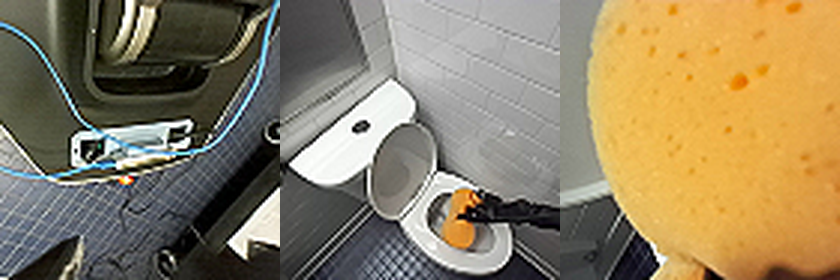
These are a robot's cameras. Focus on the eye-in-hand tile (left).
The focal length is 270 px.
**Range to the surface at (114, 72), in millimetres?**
About 389 millimetres.

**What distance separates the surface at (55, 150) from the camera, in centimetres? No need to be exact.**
About 34 centimetres.

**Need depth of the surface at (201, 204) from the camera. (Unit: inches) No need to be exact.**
About 49 inches.

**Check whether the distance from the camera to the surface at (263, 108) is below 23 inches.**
No.

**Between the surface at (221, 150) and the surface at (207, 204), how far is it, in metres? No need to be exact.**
About 0.29 metres.

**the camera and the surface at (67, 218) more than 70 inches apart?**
No.

